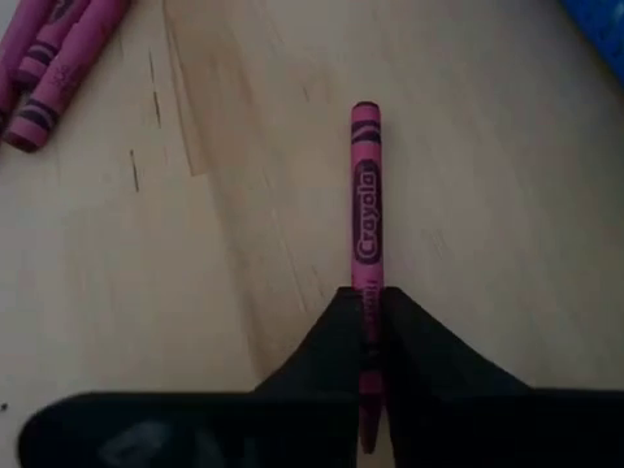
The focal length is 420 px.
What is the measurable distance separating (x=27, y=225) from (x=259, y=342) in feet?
0.232

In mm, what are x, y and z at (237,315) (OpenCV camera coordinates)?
(-19, 20, 106)

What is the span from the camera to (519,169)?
11.1 cm

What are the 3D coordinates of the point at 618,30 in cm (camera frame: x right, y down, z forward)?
(8.5, -5.7, 11.3)

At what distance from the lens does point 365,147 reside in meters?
0.109

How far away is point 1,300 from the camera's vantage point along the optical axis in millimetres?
111

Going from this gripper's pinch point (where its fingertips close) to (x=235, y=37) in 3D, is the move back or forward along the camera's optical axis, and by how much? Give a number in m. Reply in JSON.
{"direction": "forward", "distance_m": 0.018}

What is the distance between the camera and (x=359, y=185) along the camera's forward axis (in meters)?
0.107

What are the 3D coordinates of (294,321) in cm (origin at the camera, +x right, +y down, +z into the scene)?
(-0.4, 2.2, 10.5)

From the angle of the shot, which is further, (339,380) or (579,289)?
(579,289)

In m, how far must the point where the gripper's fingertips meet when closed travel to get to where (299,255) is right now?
0.023

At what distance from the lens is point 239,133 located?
11.9cm

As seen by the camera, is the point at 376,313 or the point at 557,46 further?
the point at 557,46

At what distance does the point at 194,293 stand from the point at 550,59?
12.0cm

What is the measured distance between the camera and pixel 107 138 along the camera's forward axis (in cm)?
12.1

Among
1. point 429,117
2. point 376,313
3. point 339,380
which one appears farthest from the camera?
point 429,117

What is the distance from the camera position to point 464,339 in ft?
0.332

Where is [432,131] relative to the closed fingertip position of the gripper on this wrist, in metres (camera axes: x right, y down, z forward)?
(0.018, -0.048, 0.007)

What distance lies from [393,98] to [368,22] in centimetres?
2.6

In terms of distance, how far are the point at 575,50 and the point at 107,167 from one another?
13.8 centimetres

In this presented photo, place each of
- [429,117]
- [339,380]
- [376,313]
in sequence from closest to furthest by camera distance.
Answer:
[339,380], [376,313], [429,117]

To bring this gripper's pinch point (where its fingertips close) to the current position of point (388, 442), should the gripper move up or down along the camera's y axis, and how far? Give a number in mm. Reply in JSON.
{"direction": "down", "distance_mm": 28}

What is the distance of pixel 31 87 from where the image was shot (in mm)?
124

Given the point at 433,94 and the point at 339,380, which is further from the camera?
the point at 433,94

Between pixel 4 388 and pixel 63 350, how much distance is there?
0.016m

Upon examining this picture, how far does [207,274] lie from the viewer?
10.9 centimetres

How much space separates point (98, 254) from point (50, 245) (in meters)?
0.014
